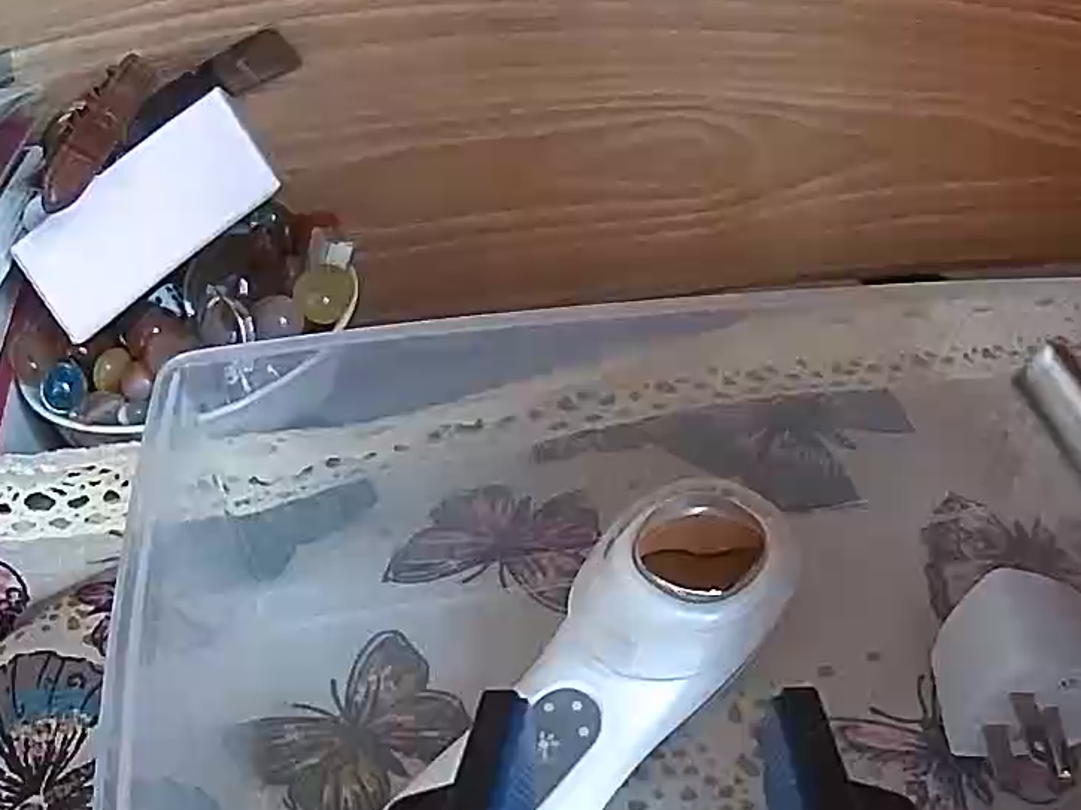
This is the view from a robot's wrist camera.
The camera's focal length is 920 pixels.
**Question:** If the white plug adapter were stacked directly on top of the round lens, which way would the white plug adapter have to shift sideways in the image: right or left?
**Answer:** left

**Question:** If I tell you to grab whichever is farther left in the image, which do you take, the round lens or the white plug adapter?
**Answer:** the round lens

